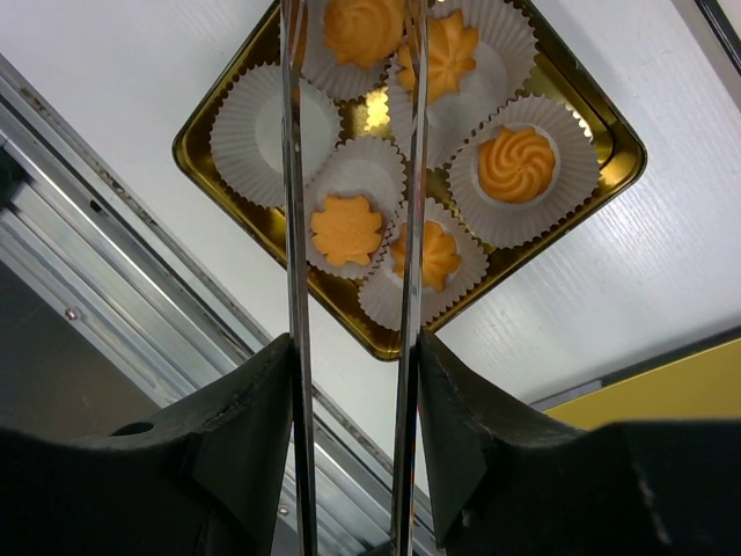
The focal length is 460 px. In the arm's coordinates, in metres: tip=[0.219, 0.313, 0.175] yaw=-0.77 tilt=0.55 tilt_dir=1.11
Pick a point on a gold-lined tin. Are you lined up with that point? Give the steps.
Gold-lined tin: pixel (559, 78)
Spot straight below the gripper: (404, 240)
Offset right in the picture ≈ 0.073 m
Offset up in the picture ≈ 0.084 m
Picture right, in the arm's axes = (cos(yaw), sin(yaw)) = (cos(-0.77), sin(-0.77)) = (0.718, -0.696)
Picture up, in the arm's axes = (-sin(yaw), cos(yaw)) = (0.696, 0.718)
Move = offset right × picture right + offset up × picture up = 0.073 × (0.718, -0.696) + 0.084 × (0.696, 0.718) = (0.111, 0.010) m
New position = tip + move = (0.219, 0.313) + (0.111, 0.010) = (0.330, 0.323) m
Distance to move = √(0.111² + 0.010²) = 0.111 m
Lined up (within 0.02 m)? 0.111 ≥ 0.02, so no
